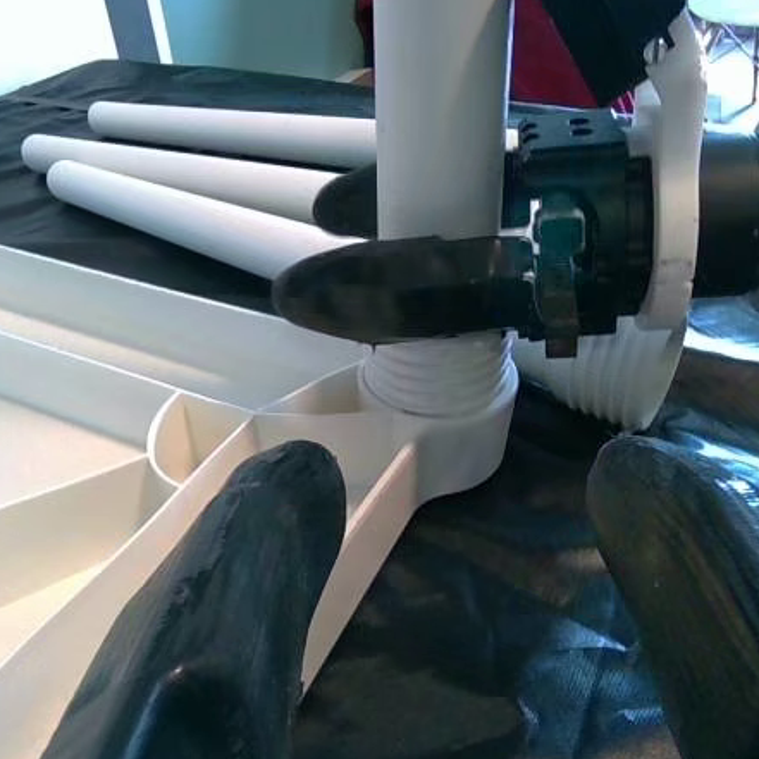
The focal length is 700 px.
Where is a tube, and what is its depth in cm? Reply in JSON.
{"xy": [260, 243], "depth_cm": 32.2}
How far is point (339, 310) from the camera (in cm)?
18.2
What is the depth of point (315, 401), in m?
0.23
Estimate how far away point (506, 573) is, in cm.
21.4
